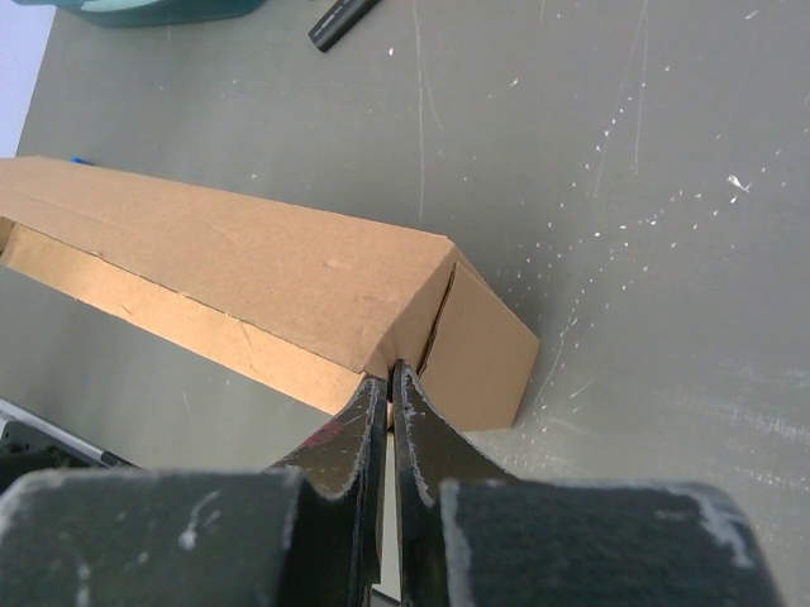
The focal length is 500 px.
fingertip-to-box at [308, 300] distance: 0.039 m
